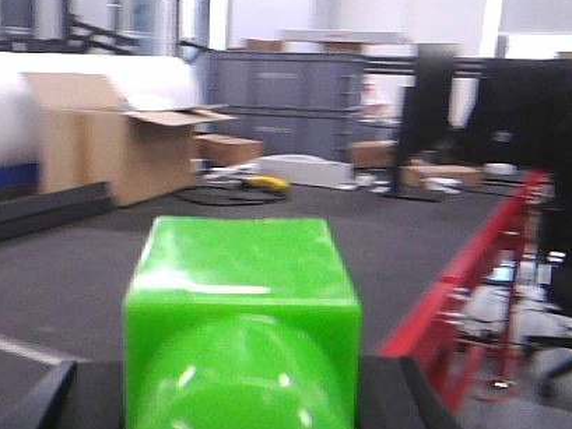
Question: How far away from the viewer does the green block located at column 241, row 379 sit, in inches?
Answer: 3.5 in

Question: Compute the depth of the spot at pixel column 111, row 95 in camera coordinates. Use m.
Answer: 2.170 m

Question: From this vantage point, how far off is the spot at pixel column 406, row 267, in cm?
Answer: 139.2 cm

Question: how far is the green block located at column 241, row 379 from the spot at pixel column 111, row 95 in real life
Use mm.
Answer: 2190 mm

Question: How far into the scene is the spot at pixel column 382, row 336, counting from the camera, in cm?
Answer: 104.7 cm

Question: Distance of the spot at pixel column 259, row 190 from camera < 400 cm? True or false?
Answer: True

